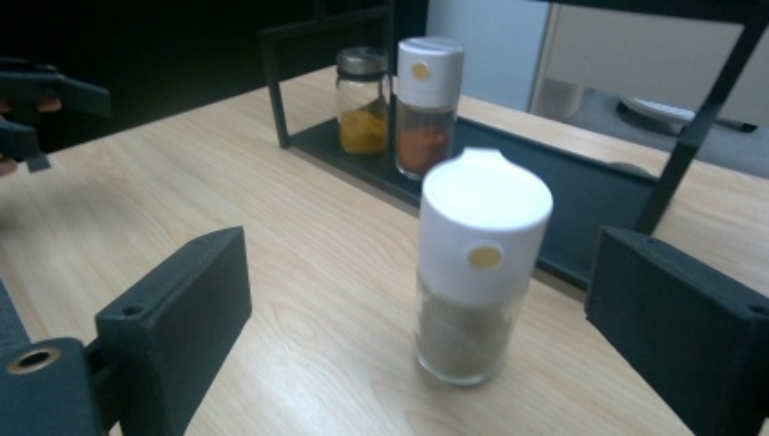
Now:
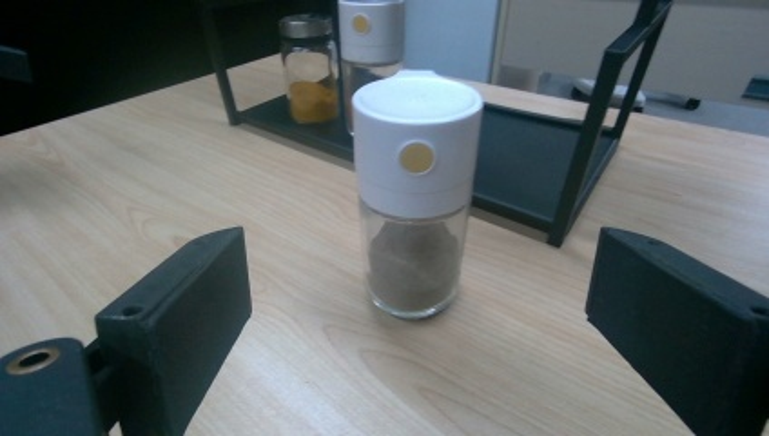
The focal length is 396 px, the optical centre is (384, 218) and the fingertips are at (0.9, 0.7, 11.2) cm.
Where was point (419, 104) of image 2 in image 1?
[490, 205]
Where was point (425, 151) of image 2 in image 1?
[493, 253]
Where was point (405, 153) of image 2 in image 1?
[473, 253]
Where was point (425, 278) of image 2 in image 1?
[475, 352]
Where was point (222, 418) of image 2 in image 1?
out of view
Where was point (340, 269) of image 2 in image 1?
[387, 320]
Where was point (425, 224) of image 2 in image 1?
[482, 309]
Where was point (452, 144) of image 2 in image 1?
[519, 247]
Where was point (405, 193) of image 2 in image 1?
[467, 283]
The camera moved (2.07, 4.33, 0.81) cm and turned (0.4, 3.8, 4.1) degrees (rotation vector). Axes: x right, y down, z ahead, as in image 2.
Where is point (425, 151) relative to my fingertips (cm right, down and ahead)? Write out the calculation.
Same point in image 1: (493, 253)
Lens distortion: small
Corrected for the turn = (493, 253) rotated by (-0.4, -3.8, -4.1) degrees = (468, 248)
Shift in y = 248 - 151 = 97 px
Pixels from centre = 248 - 218 = 30 px
Depth = (focal length · move down - pixels from centre · move ahead) / shift = (396 · 4.33 - 30 · 0.81) / 97 = (1714.68 - 24.3) / 97 = 1690.38 / 97 = 17.4 cm
Right of the camera = (x - centre x) · depth / focal length = (425 - 384) · 17.4 / 396 = 1.8 cm
Down from the camera = (y - centre y) · depth / focal length = (151 - 218) · 17.4 / 396 = -2.9 cm
From the fingertips = (right, down, depth) - fingertips = (1.8, -2.9, 17.4) - (0.9, 0.7, 11.2) = (0.9, -3.6, 6.2) cm
Between the fingers? no
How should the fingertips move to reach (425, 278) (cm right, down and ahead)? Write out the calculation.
Same point in image 1: (475, 352)
Lens distortion: small
Corrected for the turn = (475, 352) rotated by (-0.4, -3.8, -4.1) degrees = (457, 347)
Shift in y = 347 - 278 = 69 px
Pixels from centre = 347 - 218 = 129 px
Depth = (focal length · move down - pixels from centre · move ahead) / shift = (396 · 4.33 - 129 · 0.81) / 69 = (1714.68 - 104.49) / 69 = 1610.19 / 69 = 23.3 cm
Right of the camera = (x - centre x) · depth / focal length = (425 - 384) · 23.3 / 396 = 2.4 cm
Down from the camera = (y - centre y) · depth / focal length = (278 - 218) · 23.3 / 396 = 3.5 cm
From the fingertips = (right, down, depth) - fingertips = (2.4, 3.5, 23.3) - (0.9, 0.7, 11.2) = (1.5, 2.8, 12.1) cm
Between the fingers? no
